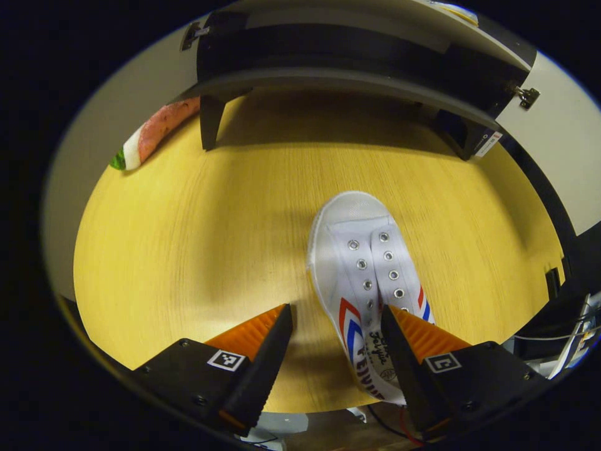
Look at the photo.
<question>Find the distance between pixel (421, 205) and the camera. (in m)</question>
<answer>The camera is 0.190 m from pixel (421, 205).</answer>
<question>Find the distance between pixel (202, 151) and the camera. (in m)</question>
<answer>The camera is 0.231 m from pixel (202, 151).</answer>
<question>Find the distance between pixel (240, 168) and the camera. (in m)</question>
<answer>The camera is 0.214 m from pixel (240, 168).</answer>
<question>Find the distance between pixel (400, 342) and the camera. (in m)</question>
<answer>The camera is 0.082 m from pixel (400, 342).</answer>
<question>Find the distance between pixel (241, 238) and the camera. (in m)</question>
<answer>The camera is 0.172 m from pixel (241, 238).</answer>
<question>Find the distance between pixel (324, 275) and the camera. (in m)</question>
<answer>The camera is 0.133 m from pixel (324, 275).</answer>
